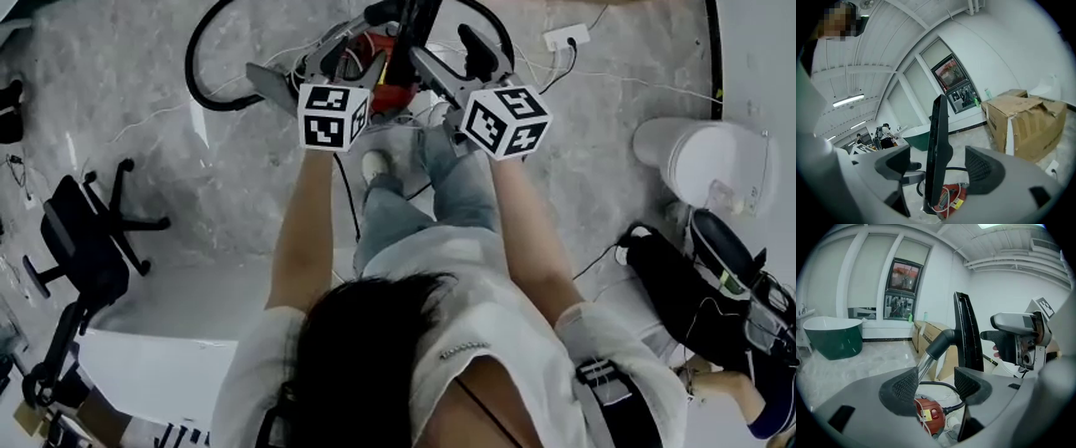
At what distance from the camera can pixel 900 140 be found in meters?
2.391

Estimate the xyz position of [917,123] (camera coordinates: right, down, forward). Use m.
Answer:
(-0.752, 0.409, 2.467)

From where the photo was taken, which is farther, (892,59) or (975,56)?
(892,59)

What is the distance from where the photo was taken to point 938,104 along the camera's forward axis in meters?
0.177

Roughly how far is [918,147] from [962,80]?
2.066m

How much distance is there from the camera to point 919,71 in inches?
70.57

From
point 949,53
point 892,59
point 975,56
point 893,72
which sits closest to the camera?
point 975,56

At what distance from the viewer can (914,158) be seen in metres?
1.516

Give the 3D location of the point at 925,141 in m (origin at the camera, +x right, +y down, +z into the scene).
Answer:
(-0.269, 0.684, 1.498)

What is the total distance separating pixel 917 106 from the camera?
206.1 centimetres

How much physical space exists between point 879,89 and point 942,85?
113.95 inches

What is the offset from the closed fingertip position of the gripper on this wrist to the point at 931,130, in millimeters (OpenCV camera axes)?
(-5, -9, 55)

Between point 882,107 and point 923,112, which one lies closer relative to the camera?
point 923,112

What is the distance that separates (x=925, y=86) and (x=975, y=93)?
1.382 m

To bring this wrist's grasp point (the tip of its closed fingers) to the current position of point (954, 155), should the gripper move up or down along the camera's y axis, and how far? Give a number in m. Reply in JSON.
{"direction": "down", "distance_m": 0.708}

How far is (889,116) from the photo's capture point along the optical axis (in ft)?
9.999

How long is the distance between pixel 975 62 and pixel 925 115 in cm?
196.6

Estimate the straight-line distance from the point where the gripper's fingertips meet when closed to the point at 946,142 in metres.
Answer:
0.031

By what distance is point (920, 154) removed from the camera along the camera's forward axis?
1.598 meters

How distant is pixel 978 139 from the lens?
3.473 ft

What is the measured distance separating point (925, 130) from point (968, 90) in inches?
62.09

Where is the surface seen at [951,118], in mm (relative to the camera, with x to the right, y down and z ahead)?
(390, 129, 1688)

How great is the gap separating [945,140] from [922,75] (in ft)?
6.917

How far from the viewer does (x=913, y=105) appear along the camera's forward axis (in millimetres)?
2126

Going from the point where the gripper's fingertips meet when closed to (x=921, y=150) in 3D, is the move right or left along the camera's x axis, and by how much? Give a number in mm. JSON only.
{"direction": "left", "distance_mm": 413}

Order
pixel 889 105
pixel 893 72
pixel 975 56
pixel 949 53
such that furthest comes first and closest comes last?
pixel 889 105 > pixel 893 72 > pixel 949 53 > pixel 975 56

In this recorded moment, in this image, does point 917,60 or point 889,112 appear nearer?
point 917,60
